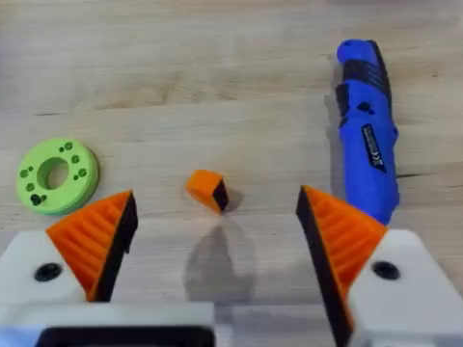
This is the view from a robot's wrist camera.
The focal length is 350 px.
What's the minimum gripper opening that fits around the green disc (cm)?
9 cm.
